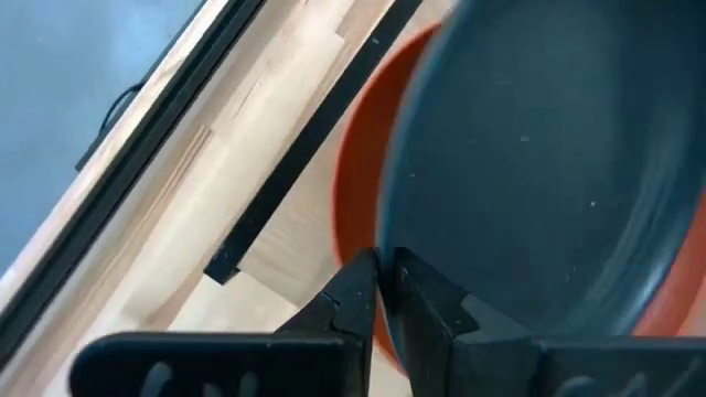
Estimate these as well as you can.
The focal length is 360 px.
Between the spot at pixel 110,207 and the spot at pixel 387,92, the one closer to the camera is the spot at pixel 387,92.
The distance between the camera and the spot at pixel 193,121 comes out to 33 centimeters.
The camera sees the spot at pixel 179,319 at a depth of 32 centimeters.
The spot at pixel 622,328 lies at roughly 16 centimeters from the camera.
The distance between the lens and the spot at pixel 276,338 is 3 centimeters.
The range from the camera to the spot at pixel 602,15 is 14 centimeters.
